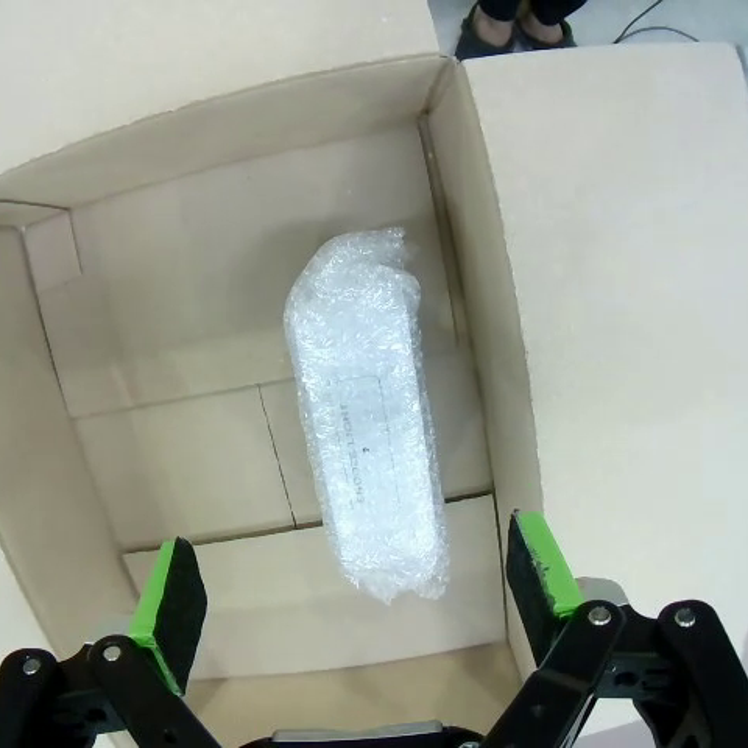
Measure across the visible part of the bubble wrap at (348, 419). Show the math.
Physical size ≈ 5.5 cm
Opposite edges: (302, 424), (429, 411)
Size in the image = sqrt((429 - 302)^2 + (424 - 411)^2) = 128 px
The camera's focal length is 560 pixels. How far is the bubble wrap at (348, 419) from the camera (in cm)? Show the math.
Depth = focal length * physical size / size in the image = 560 * 5.5 / 128 = 24.1 cm
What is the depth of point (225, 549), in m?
0.35
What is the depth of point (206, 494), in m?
0.34
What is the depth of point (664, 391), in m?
0.20
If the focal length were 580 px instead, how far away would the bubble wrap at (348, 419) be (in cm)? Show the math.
Depth = focal length * physical size / size in the image = 580 * 5.5 / 128 = 24.9 cm
